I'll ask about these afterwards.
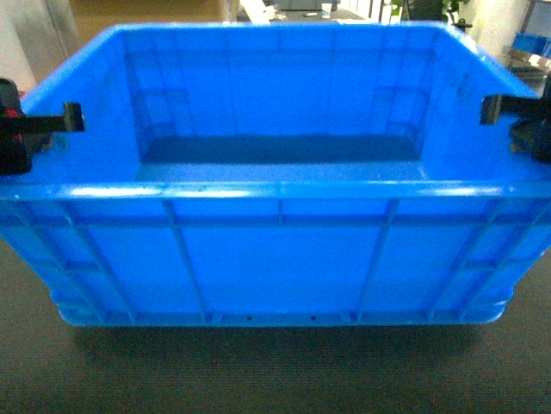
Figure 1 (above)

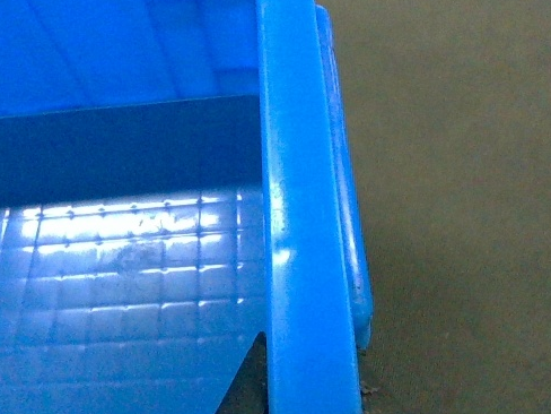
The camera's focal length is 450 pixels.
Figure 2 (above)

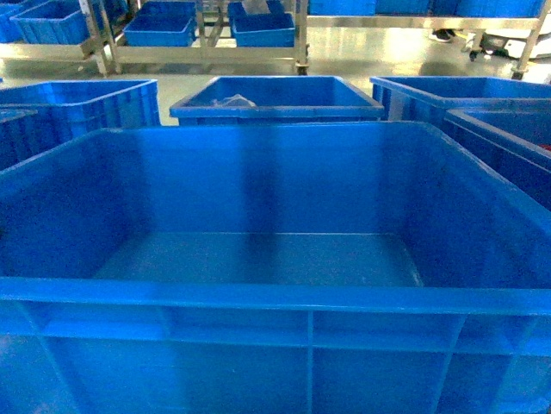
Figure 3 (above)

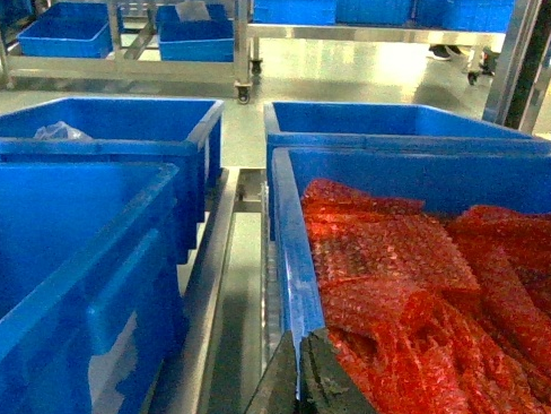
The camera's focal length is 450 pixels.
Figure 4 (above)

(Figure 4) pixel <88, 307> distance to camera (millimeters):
213
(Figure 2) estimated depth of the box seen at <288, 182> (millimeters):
92
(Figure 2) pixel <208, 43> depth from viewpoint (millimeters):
260
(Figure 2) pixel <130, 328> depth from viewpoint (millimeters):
248
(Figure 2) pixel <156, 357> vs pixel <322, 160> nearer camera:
pixel <322, 160>
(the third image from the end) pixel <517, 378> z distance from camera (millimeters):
272
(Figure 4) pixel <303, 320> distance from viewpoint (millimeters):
209
